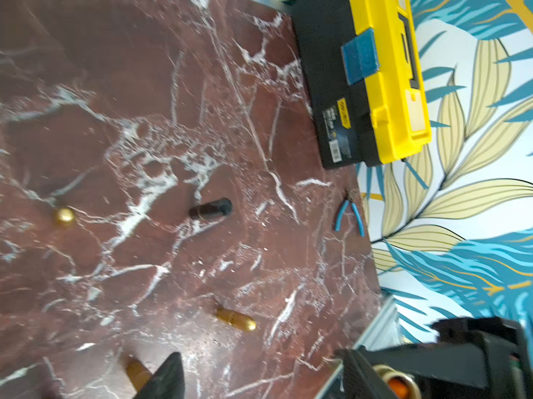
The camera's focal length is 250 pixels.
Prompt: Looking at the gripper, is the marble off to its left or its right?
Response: The marble? left.

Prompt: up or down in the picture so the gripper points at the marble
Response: Up, as the camera sees it.

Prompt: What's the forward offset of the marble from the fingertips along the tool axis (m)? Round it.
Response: 0.26m ahead.

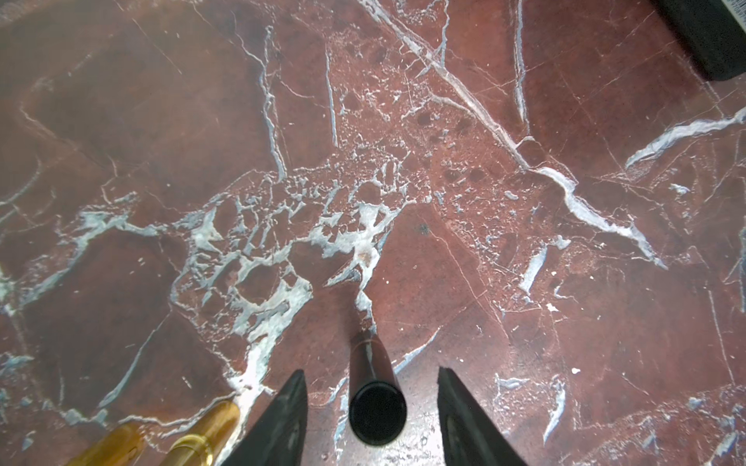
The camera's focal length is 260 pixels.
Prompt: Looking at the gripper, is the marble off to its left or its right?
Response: The marble? right.

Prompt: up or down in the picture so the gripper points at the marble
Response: Up, as the camera sees it.

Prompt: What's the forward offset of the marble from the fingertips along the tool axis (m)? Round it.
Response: 0.12m ahead.

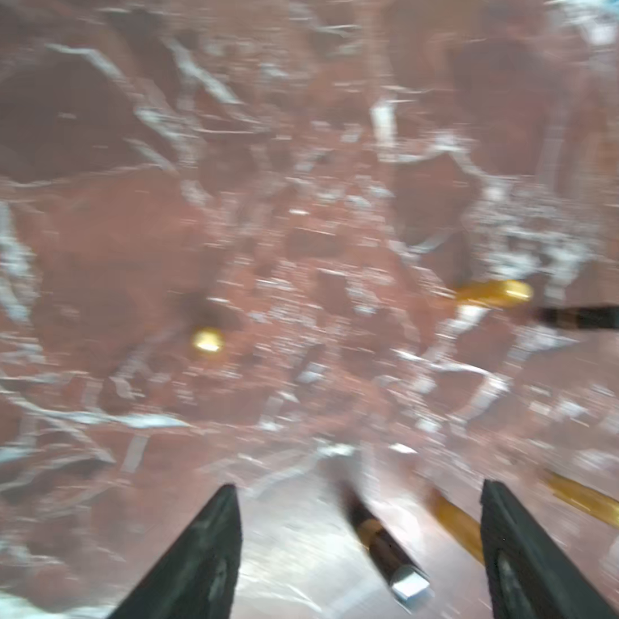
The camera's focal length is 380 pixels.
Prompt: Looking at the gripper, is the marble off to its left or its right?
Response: The marble? left.

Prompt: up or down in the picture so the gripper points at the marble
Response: Up, as the camera sees it.

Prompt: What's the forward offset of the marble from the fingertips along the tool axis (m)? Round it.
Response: 0.20m ahead.

